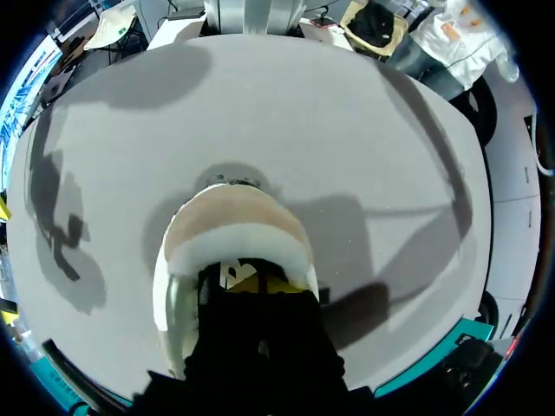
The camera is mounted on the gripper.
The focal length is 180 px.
(1) distance camera the point at (204, 188)
A: 6.4 inches
B: 3.4 inches
C: 1.8 inches
Solution: A
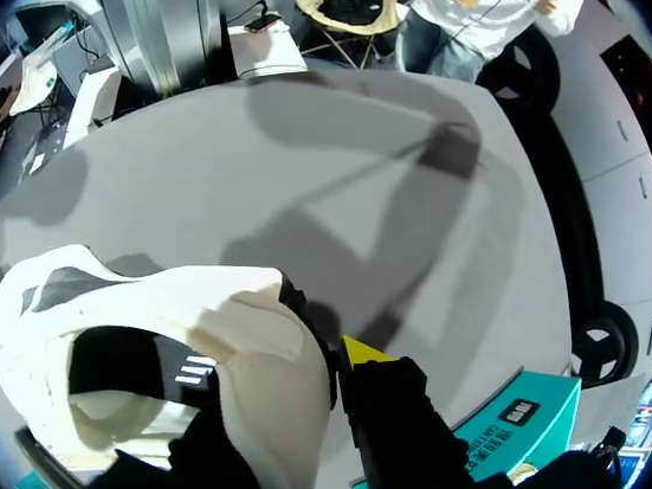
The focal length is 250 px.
(2) distance camera the point at (402, 284)
A: 11.9 inches
B: 2.6 inches
C: 5.5 inches
Solution: A
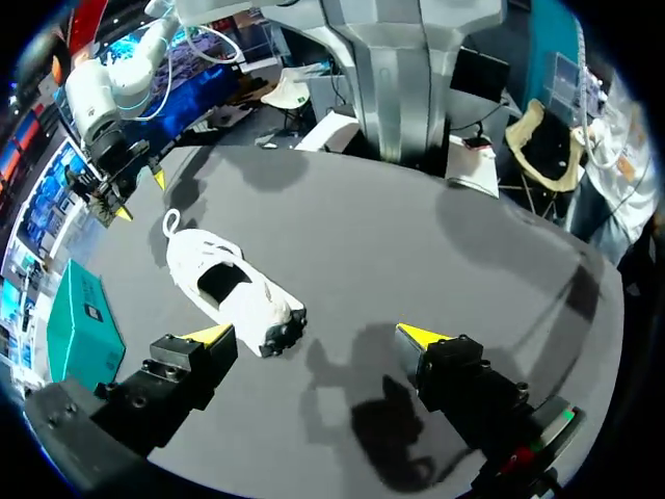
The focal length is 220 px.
(3) distance camera the point at (329, 192)
A: 26.4 inches
B: 15.4 inches
C: 45.2 inches
D: 9.0 inches
Solution: B
